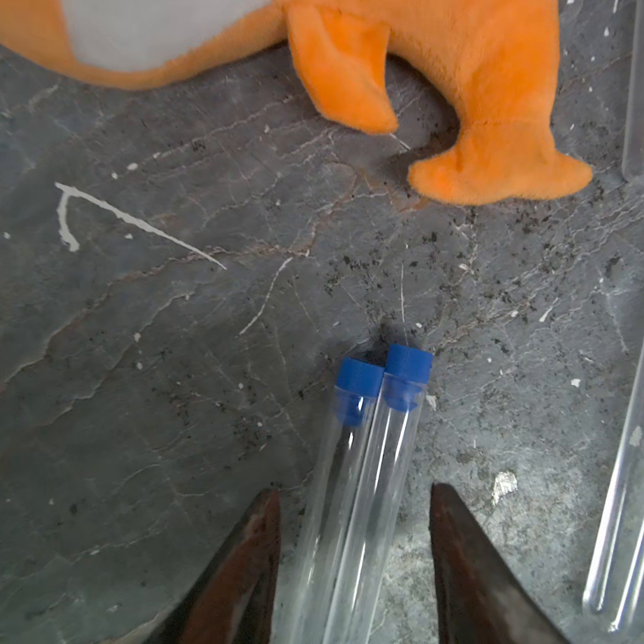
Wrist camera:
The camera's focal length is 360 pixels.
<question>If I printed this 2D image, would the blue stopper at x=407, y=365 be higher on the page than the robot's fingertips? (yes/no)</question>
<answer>Yes.</answer>
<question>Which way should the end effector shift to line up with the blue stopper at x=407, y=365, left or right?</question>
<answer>I'd say right.</answer>
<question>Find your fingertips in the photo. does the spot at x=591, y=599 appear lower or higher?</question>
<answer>In the photo, the spot at x=591, y=599 appears lower than the fingertips.</answer>
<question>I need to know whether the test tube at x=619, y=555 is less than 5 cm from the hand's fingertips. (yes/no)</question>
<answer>no</answer>
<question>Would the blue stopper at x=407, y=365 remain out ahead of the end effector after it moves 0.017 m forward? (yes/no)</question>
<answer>yes</answer>
